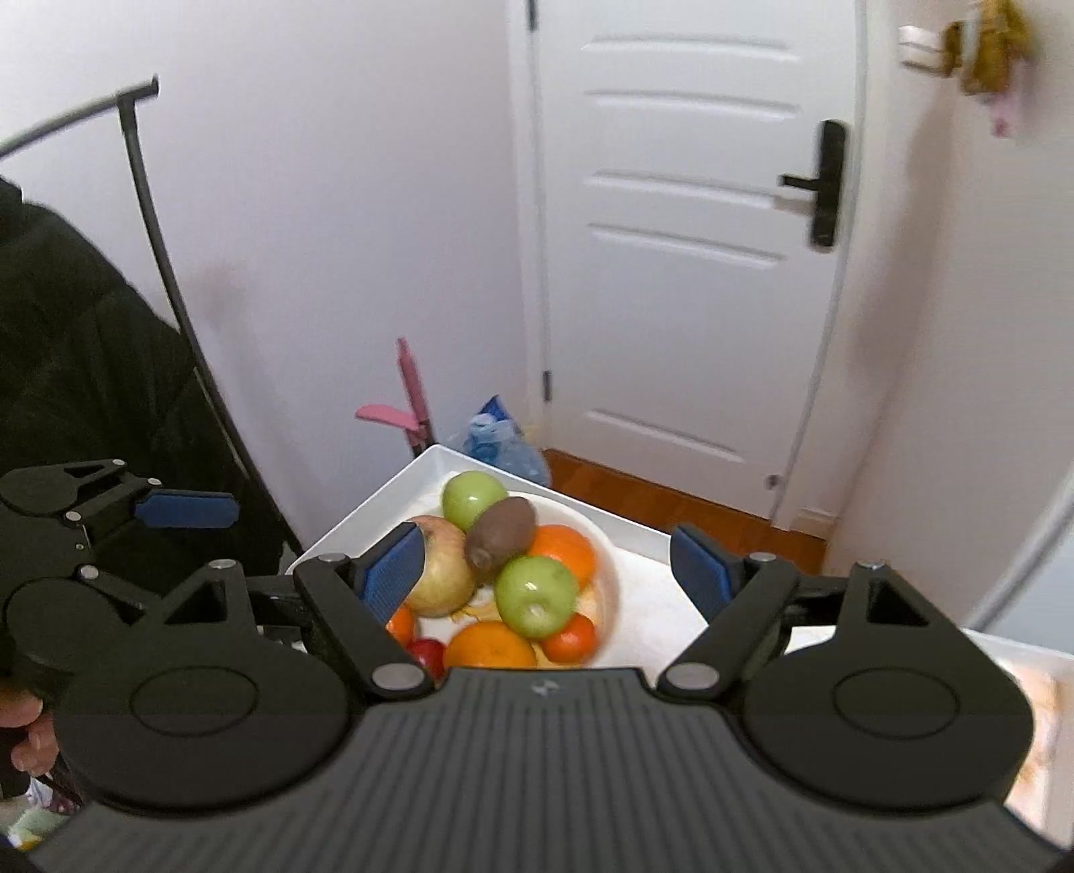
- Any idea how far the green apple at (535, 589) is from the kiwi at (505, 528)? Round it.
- It comes to 5 cm.
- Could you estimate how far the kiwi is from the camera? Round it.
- The camera is 32 cm from the kiwi.
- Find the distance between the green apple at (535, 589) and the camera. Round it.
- Close to 29 cm.
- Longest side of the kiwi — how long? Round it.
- Around 6 cm long.
